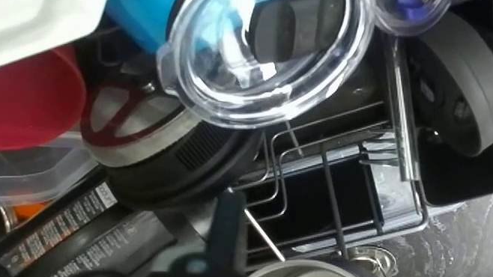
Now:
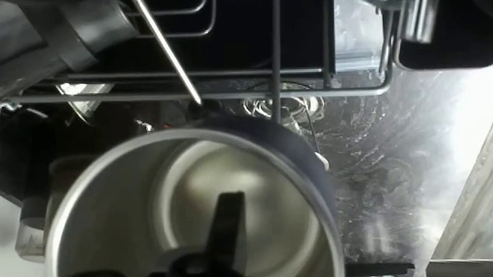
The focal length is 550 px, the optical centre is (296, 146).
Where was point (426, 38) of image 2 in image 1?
[418, 178]
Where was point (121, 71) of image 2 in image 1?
hidden
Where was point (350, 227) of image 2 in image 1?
out of view
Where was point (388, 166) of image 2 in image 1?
out of view
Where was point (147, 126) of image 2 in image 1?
out of view
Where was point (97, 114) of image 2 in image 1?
out of view
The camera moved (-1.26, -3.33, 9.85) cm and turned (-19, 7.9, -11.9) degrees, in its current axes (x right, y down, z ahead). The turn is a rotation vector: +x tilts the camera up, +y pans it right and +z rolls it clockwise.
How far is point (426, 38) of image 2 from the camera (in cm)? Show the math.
In image 1: (418, 178)
Lens distortion: small
With the camera's turn undone = (418, 178) rotated by (19, -7.9, 11.9) degrees = (353, 11)
Disparity in x = 353 − 426 = -73 px
Pixels from centre = 353 − 296 = 57 px
Depth = (focal length × move right − pixels from centre × move ahead) ÷ disparity = (550 × (-1.26) − 57 × 9.85) ÷ (-73) = (-693 − 561.45) ÷ (-73) = -1254.45 ÷ (-73) = 17.2 cm
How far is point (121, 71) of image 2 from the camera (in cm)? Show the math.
In image 1: hidden, so can't triangulate
Depth ≈ 33.7 cm
